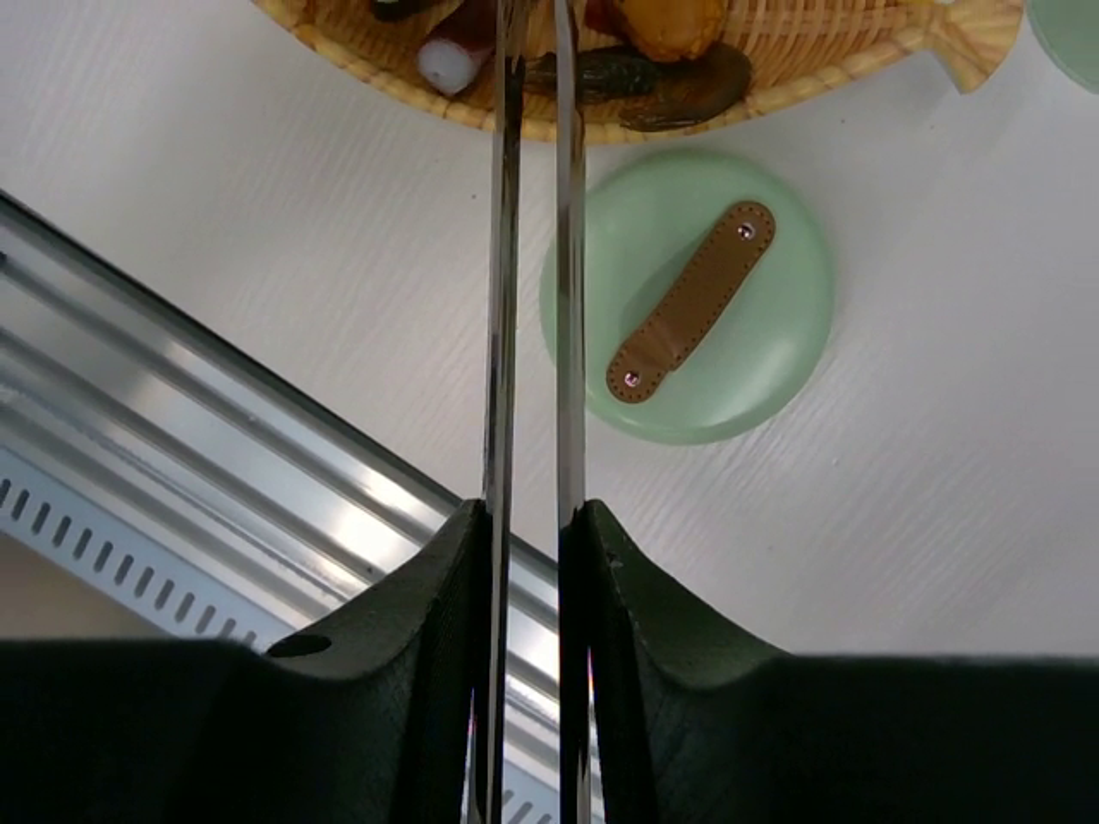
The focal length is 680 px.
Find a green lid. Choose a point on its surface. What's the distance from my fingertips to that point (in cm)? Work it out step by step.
Where the fingertips would meet: at (532, 509), depth ≈ 14.9 cm
Green lid: at (649, 215), depth ≈ 23.5 cm
Forward = object depth - fingertip depth = 23.5 - 14.9 = 8.6 cm
Right of the fingertips ≈ 3.9 cm
Down from the fingertips ≈ -9.1 cm
Distance = sqrt(forward^2 + right^2 + down^2) = sqrt(8.6^2 + 3.9^2 + (-9.1)^2) = 13.1 cm
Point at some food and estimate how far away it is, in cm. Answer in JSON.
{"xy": [459, 43], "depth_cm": 21.4}
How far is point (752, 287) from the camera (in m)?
0.235
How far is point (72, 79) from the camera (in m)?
0.261
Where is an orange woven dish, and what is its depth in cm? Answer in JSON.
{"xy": [811, 47], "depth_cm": 21.0}
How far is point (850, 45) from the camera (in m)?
0.201
